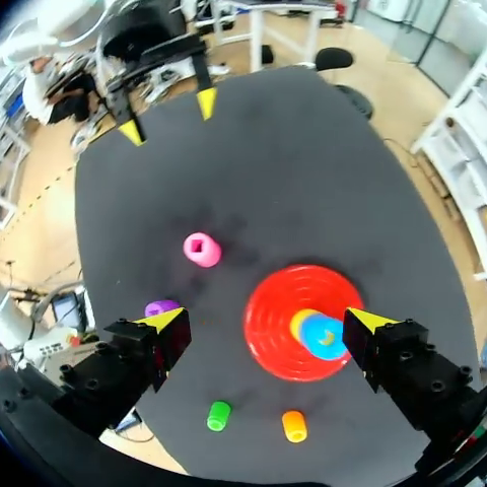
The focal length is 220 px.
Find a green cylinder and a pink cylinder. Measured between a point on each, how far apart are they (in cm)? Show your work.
Green cylinder: at (219, 411), depth ~ 22.5 cm
Pink cylinder: at (201, 249), depth ~ 27.5 cm
Offset across the image ~ 23.5 cm
Depth offset = 27.5 - 22.5 = 5.0 cm
Straight-line distance = sqrt(offset across the image**2 + depth offset**2) = sqrt(23.5**2 + 5.0**2) = 24.0 cm
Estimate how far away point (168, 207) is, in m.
0.33
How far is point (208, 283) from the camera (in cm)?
29.7
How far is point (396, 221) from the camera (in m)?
0.34
